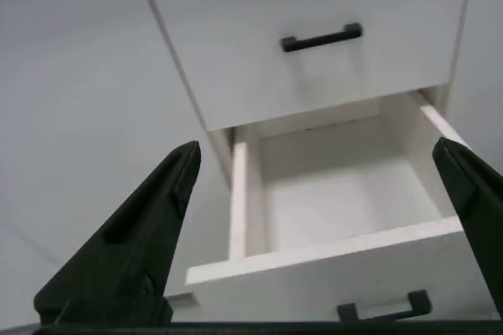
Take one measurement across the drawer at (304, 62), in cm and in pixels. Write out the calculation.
Physical size: about 37.4 cm
Edge pixels: (180, 62), (450, 62)
Size in the image = 450 - 180 = 270 px
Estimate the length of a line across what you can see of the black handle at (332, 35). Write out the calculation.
Physical size: about 10.3 cm
Edge pixels: (281, 46), (361, 29)
Size in the image = sqrt((361 - 281)^2 + (46 - 29)^2) = 82 px
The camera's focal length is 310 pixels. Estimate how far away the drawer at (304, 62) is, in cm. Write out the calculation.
Distance = focal length * physical size / size in the image = 310 * 37.4 / 270 = 42.9 cm
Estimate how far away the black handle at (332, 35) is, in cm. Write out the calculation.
Distance = focal length * physical size / size in the image = 310 * 10.3 / 82 = 38.9 cm
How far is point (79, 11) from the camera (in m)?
0.35
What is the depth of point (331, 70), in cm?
43.1
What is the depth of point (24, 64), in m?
0.38
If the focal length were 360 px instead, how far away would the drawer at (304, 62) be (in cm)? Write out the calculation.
Distance = focal length * physical size / size in the image = 360 * 37.4 / 270 = 49.9 cm
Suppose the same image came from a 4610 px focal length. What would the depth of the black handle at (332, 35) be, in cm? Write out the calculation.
Distance = focal length * physical size / size in the image = 4610 * 10.3 / 82 = 579.1 cm
